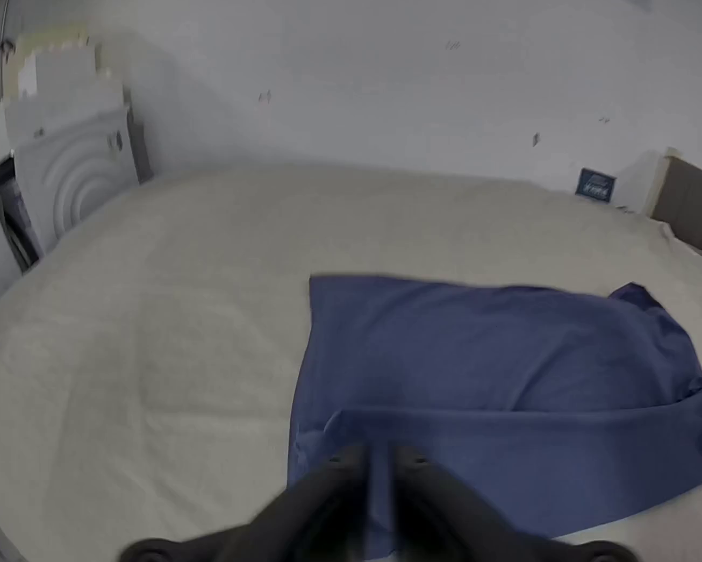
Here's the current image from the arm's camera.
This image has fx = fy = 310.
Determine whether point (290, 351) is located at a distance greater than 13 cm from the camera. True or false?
true
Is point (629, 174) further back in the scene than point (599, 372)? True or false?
true
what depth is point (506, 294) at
approx. 38.8 cm
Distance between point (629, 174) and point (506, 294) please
approx. 111.5 cm
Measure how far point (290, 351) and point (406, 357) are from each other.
approx. 12.7 cm
